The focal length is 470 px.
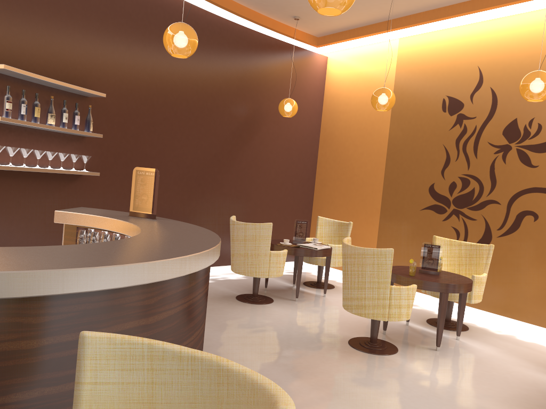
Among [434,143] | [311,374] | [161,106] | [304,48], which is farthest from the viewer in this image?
[304,48]

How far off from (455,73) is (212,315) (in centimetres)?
461

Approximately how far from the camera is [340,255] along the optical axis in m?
6.84

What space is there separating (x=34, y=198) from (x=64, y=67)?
141cm

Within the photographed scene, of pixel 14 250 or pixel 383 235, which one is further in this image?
pixel 383 235

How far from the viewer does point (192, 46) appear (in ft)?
13.2

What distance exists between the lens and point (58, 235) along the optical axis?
5140 millimetres

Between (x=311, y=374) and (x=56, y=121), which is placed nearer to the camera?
(x=311, y=374)

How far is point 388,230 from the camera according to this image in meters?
7.28

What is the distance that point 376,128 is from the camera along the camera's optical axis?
7549 millimetres

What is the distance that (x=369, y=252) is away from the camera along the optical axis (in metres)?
4.21

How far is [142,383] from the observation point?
141 centimetres

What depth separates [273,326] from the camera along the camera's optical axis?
4.93m

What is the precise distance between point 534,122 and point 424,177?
1.60 m

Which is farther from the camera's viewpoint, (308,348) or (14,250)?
(308,348)

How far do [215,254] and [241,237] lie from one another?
2824mm

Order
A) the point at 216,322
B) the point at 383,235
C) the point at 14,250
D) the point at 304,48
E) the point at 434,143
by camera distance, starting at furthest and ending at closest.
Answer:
the point at 304,48 → the point at 383,235 → the point at 434,143 → the point at 216,322 → the point at 14,250

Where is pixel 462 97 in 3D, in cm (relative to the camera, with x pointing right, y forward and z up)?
(258, 645, 146)

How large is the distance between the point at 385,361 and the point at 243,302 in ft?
6.69

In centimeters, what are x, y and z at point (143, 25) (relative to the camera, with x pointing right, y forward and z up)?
(-160, 587, 222)

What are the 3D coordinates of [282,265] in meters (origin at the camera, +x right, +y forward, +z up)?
(0.12, 5.75, -0.74)

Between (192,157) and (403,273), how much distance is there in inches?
134

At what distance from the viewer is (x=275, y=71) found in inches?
304
